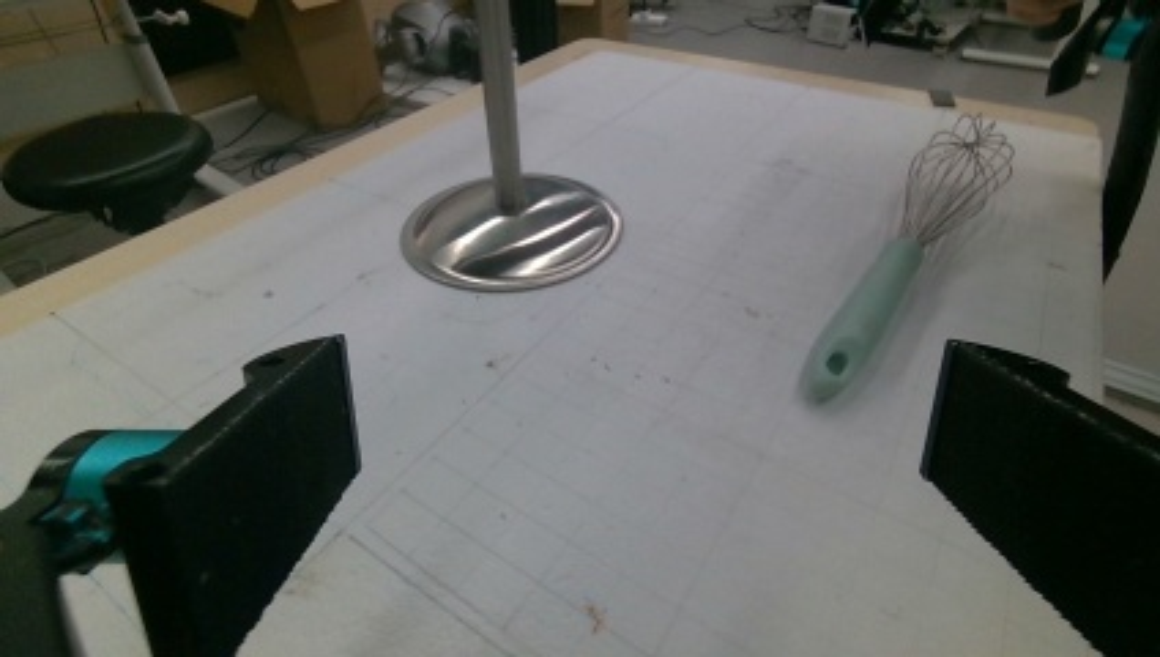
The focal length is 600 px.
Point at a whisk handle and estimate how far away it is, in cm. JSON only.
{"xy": [852, 335], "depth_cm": 28.5}
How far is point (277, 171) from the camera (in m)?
1.854
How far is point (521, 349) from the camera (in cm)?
31.6
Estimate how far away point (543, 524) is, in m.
0.237
